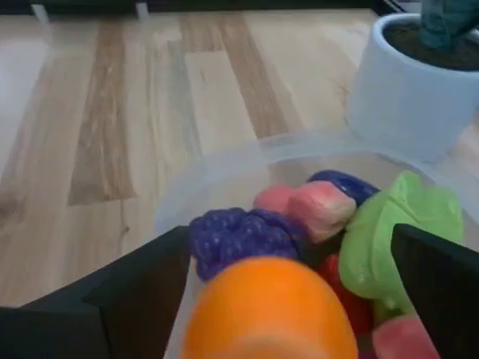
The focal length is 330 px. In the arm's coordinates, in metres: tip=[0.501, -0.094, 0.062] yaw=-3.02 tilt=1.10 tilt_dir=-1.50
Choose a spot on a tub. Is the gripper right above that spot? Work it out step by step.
Tub: at (420, 85)
Where the gripper would land: (267, 317)
Gap right in the image ≈ 0.092 m
Gap up in the image ≈ 0.126 m
Image right, in the arm's axes = (cos(yaw), sin(yaw)) = (cos(-3.02), sin(-3.02)) = (-0.993, -0.121)
Image up, in the arm's axes = (-sin(yaw), cos(yaw)) = (0.121, -0.993)
Move = gap right × image right + gap up × image up = 0.092 × (-0.993, -0.121) + 0.126 × (0.121, -0.993) = (-0.076, -0.136) m
Target = tip + move = (0.501, -0.094) + (-0.076, -0.136) = (0.425, -0.230) m
Length of the move = √((-0.076)² + (-0.136)²) = 0.156 m
Lined up (within 0.02 m)? 0.156 ≥ 0.02, so no
